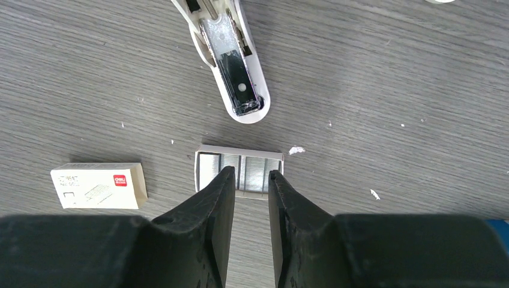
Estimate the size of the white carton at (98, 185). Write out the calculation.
True size ≈ 5.8 cm
Opposite edges: (54, 185), (144, 185)
Size in pixels = 144 − 54 = 90 px
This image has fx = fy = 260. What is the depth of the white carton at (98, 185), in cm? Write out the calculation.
Distance = focal length × true size ÷ size in pixels = 260 × 5.8 ÷ 90 = 16.8 cm
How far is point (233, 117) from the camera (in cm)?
15.8
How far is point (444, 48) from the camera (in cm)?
14.5
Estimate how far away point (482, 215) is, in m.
0.180
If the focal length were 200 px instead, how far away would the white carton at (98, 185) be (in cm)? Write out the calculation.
Distance = focal length × true size ÷ size in pixels = 200 × 5.8 ÷ 90 = 12.9 cm
